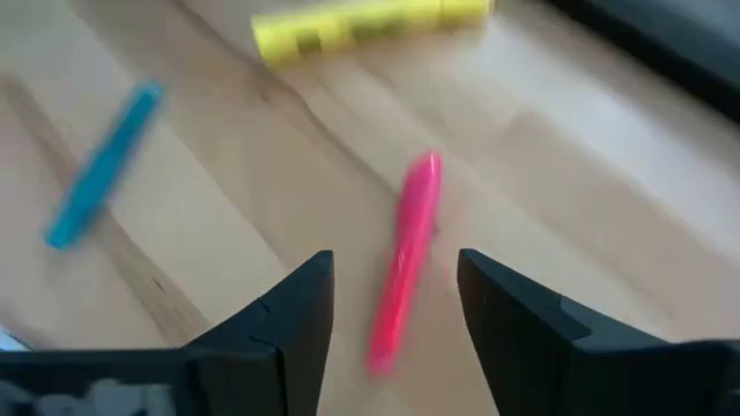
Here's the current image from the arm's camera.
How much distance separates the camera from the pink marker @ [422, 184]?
roughly 15.8 centimeters
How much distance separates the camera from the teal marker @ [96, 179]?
roughly 16.9 centimeters
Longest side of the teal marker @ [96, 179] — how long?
roughly 9.3 centimeters
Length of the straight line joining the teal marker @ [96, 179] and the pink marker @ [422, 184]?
roughly 14.6 centimeters
